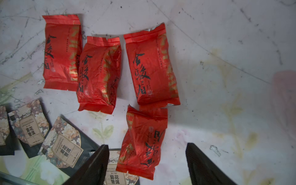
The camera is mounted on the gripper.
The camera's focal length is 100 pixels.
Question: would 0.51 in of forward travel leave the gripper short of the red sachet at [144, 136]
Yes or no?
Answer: yes

